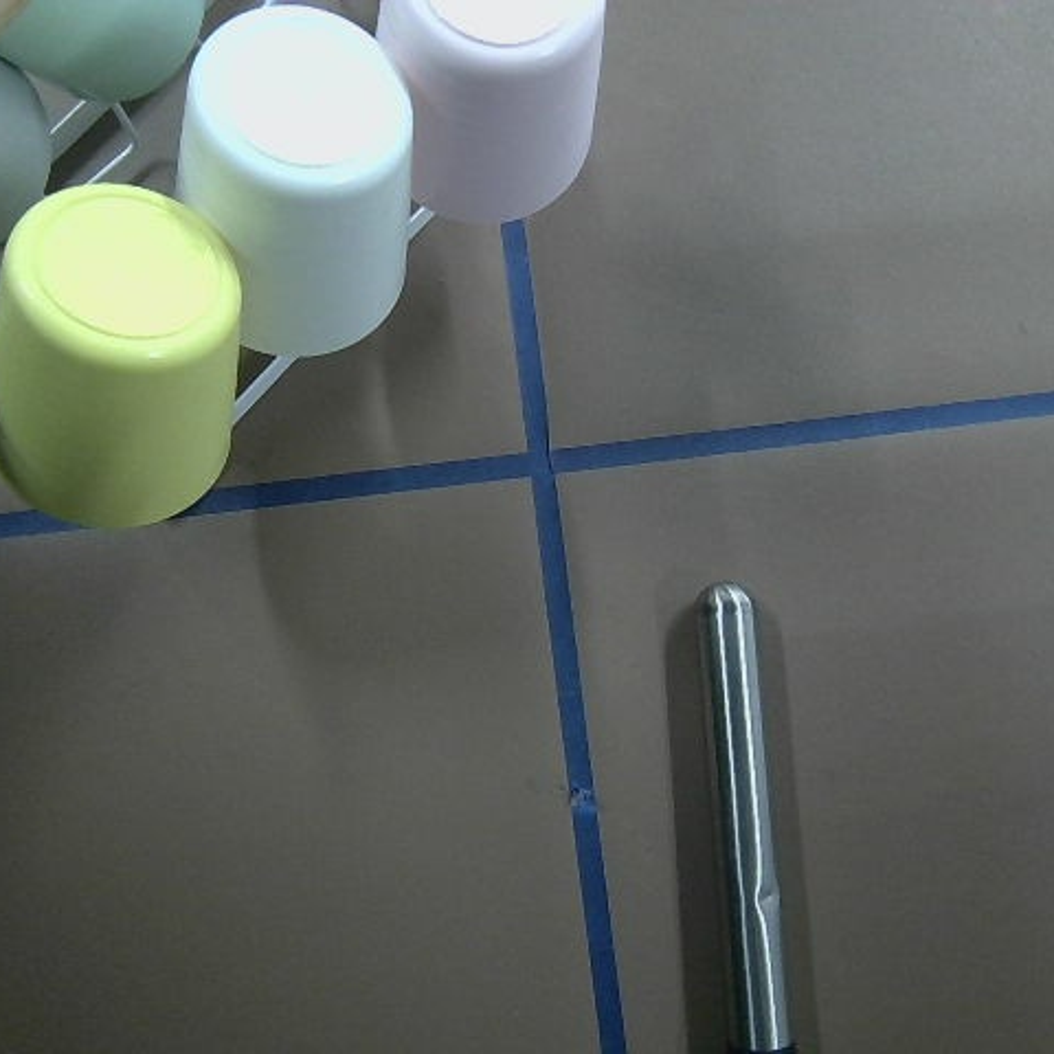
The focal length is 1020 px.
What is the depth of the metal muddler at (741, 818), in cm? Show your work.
Actual size ≈ 2.0 cm
Edge pixels: (719, 820), (772, 816)
Size in pixels = √((772 − 719)² + (820 − 816)²) = 53 px
Depth = focal length × actual size ÷ size in pixels = 1020 × 2.0 ÷ 53 = 38.5 cm
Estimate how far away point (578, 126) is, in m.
0.316
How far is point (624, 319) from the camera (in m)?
0.415
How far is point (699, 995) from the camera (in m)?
0.398
